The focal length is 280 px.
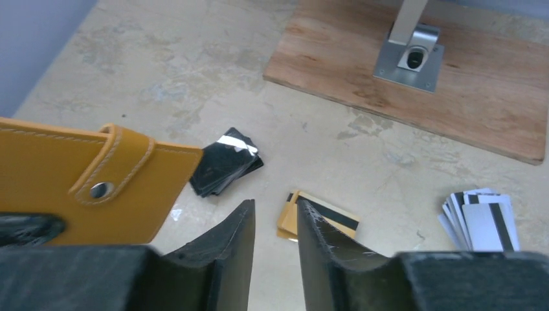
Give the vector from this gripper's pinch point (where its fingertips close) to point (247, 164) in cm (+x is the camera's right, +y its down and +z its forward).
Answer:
(-4.3, -1.9, 24.2)

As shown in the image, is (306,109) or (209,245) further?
(306,109)

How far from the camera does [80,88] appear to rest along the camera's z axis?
0.484 metres

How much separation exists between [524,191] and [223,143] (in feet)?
1.425

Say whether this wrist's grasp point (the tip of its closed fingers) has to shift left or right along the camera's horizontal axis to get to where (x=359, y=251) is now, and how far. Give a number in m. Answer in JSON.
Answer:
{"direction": "right", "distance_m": 0.025}

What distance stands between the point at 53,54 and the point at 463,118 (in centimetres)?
72.4

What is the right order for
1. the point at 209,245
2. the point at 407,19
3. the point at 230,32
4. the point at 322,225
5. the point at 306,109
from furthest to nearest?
the point at 230,32
the point at 306,109
the point at 407,19
the point at 322,225
the point at 209,245

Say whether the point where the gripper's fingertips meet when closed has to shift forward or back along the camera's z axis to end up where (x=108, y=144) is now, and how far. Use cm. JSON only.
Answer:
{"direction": "back", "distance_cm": 3.0}

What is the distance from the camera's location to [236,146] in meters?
0.400

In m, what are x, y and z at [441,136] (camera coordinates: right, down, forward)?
(0.250, -0.035, 0.430)

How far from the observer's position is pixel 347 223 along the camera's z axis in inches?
14.17

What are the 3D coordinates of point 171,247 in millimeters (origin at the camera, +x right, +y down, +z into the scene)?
(-150, 122, 386)

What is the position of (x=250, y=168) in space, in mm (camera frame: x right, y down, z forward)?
(-43, 13, 419)

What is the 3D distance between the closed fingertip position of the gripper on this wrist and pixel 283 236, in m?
0.251

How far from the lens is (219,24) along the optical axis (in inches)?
20.64

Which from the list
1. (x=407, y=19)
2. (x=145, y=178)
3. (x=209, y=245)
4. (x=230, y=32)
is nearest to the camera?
(x=209, y=245)

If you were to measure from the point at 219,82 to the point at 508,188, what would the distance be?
47.1 cm

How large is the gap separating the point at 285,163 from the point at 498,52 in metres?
0.409

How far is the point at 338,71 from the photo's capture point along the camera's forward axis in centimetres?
46.5

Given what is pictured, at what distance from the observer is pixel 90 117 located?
46.2 cm

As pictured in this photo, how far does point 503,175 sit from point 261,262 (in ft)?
1.216

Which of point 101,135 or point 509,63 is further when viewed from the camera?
point 509,63

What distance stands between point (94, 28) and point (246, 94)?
13.22 inches

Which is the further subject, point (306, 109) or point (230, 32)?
point (230, 32)

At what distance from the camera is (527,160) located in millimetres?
405

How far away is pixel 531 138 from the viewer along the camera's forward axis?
1.352ft

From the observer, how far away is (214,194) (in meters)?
0.396
